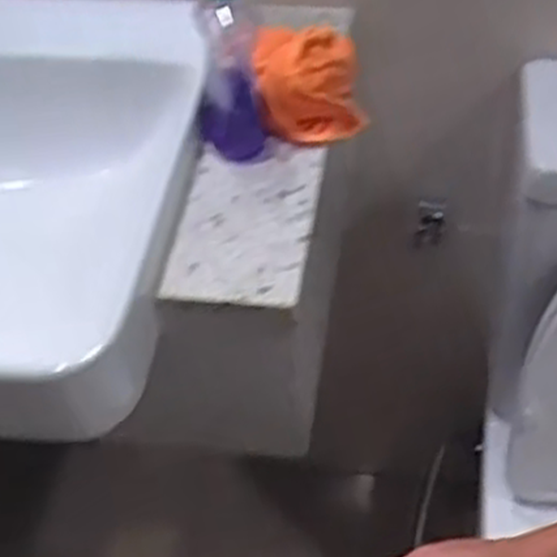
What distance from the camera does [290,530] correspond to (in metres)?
1.537

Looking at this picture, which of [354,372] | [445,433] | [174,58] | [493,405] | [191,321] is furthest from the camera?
[445,433]

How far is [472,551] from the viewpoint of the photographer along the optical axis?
554 mm

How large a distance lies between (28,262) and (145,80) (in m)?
0.208

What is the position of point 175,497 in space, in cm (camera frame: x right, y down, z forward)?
(-16.4, 34.9, 147.1)

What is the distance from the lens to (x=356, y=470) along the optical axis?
1.563 metres

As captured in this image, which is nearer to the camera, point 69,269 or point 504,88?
point 69,269

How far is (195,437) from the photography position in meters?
0.845

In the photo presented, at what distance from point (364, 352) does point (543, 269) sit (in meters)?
0.420

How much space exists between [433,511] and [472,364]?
0.295 m

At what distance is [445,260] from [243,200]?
20.07 inches

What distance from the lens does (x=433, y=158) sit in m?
1.086

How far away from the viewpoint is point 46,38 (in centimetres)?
89.7

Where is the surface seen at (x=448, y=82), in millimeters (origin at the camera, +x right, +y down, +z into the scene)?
(179, -205, 1000)

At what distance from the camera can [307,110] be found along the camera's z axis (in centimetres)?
81.1

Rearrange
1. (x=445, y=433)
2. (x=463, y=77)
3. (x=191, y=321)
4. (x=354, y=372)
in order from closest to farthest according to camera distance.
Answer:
(x=191, y=321) < (x=463, y=77) < (x=354, y=372) < (x=445, y=433)

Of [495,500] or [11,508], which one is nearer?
[495,500]

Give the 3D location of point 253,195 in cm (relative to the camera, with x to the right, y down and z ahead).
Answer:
(-2.0, -6.8, 78.0)

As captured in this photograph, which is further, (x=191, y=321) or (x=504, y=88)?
(x=504, y=88)

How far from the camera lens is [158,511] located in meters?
1.473

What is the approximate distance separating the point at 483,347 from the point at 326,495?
37.5cm

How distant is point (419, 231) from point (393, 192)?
9.0 centimetres

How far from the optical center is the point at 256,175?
31.44 inches
